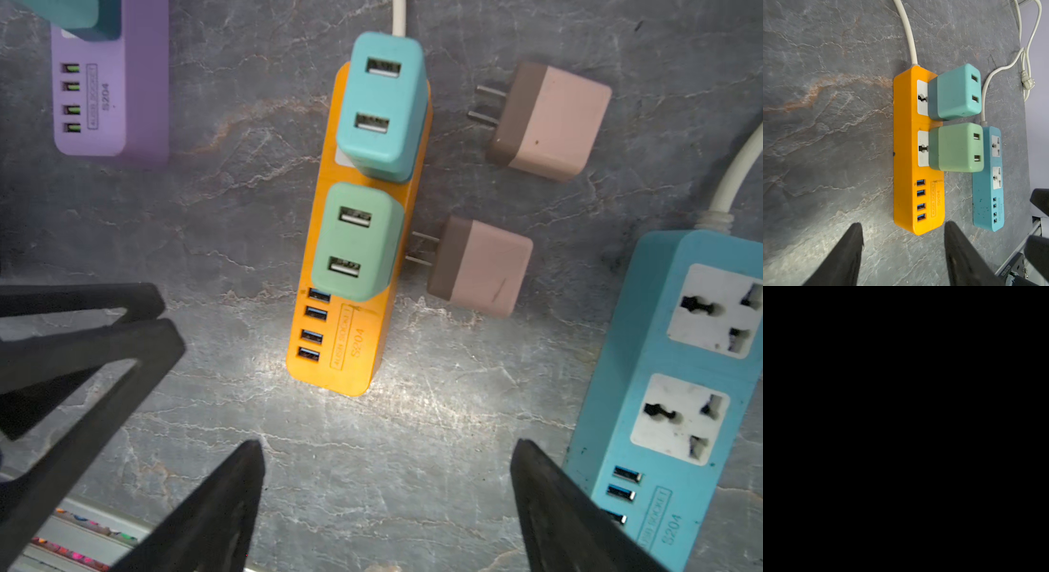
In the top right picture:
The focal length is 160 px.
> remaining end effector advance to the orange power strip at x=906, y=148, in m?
0.081 meters
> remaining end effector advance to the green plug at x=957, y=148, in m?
0.063 meters
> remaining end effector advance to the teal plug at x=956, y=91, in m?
0.087 meters
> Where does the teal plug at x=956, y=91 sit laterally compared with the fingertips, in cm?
5.2 centimeters to the right
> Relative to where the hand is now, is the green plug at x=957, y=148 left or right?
right
